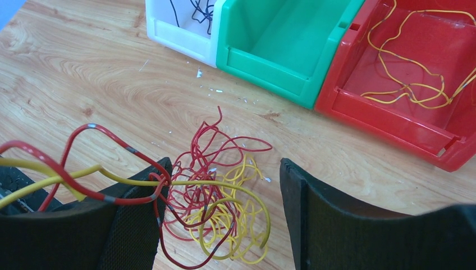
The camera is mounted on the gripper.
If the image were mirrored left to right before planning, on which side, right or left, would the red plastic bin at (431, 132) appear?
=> Left.
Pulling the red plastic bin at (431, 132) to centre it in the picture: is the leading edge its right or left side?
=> Left.
